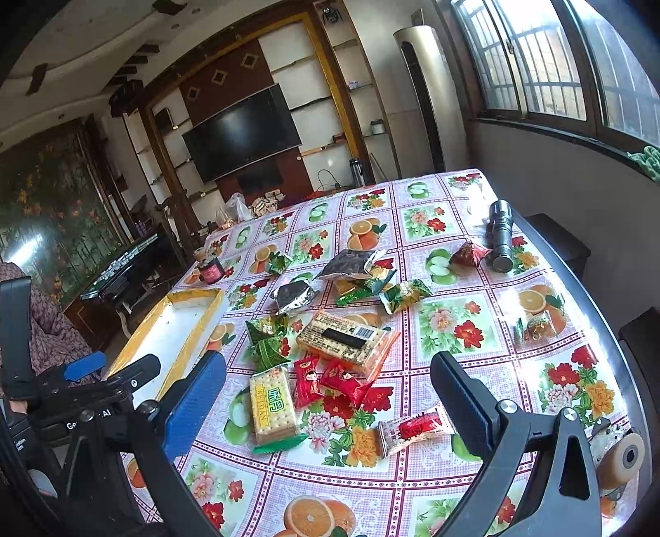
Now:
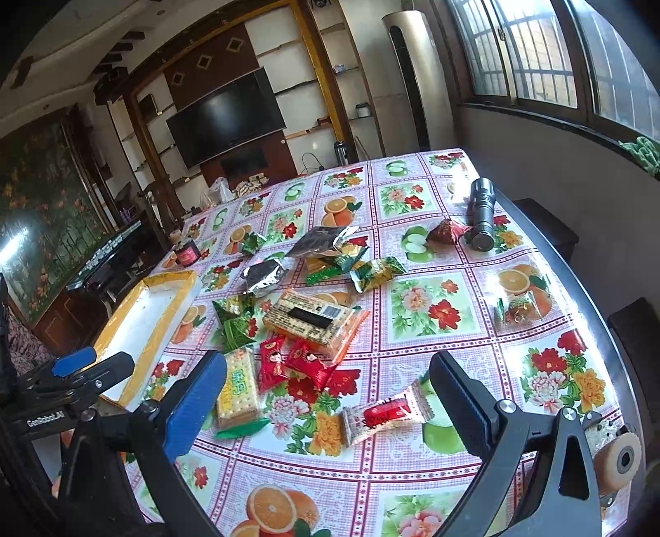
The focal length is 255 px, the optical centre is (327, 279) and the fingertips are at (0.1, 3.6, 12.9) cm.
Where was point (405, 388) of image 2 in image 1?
[435, 403]
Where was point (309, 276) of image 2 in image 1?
[339, 298]
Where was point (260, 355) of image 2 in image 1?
[295, 373]
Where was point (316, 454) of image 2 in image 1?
[353, 466]
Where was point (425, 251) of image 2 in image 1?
[449, 274]
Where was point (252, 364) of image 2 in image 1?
[287, 383]
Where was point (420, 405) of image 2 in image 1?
[450, 418]
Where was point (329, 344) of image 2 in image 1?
[364, 364]
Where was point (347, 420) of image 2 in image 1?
[383, 433]
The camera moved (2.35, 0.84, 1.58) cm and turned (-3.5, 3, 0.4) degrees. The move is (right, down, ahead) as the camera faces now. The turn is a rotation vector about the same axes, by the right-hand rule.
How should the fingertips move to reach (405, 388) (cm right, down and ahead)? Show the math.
Match in image 1: (435, 403)
Lens distortion: too large to triangulate
Depth ≈ 20.2 cm
Right of the camera ≈ 6.9 cm
Down from the camera ≈ 9.5 cm
From the fingertips = (right, down, depth) - fingertips = (6.9, 9.5, 20.2) - (0.1, 3.6, 12.9) = (6.8, 5.9, 7.3) cm
Between the fingers? no
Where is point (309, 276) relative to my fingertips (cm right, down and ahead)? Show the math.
Match in image 1: (339, 298)
Lens distortion: small
Without the rotation = (339, 298) rotated by (3.5, -3, -0.4) degrees = (326, 282)
Shift in x = 326 - 309 = 17 px
Pixels from centre = 326 - 327 = -1 px
Depth = (focal length * move right - pixels from centre * move ahead) / shift = (255 * 2.35 - (-1) * 1.58) / 17 = (599.25 - (-1.58)) / 17 = 600.83 / 17 = 35.3 cm
Right of the camera = (x - centre x) * depth / focal length = (309 - 327) * 35.3 / 255 = -2.5 cm
Down from the camera = (y - centre y) * depth / focal length = (276 - 279) * 35.3 / 255 = -0.4 cm
From the fingertips = (right, down, depth) - fingertips = (-2.5, -0.4, 35.3) - (0.1, 3.6, 12.9) = (-2.6, -4.0, 22.4) cm
Between the fingers? no
